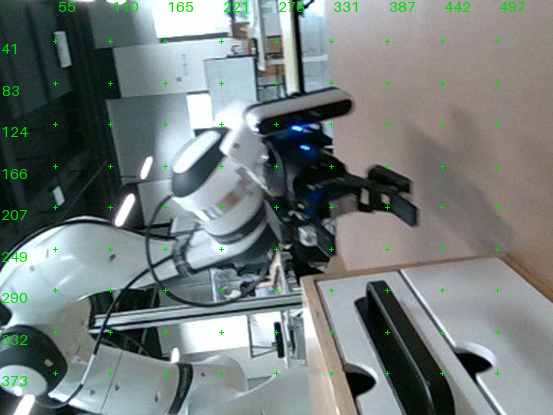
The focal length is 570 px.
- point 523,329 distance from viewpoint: 40.5 cm.
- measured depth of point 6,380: 83.2 cm.
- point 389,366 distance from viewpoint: 37.0 cm.
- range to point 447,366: 37.3 cm.
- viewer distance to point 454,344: 39.8 cm.
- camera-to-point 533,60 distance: 45.7 cm.
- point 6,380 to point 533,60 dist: 80.4 cm.
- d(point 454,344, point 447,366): 3.0 cm.
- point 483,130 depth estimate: 57.0 cm.
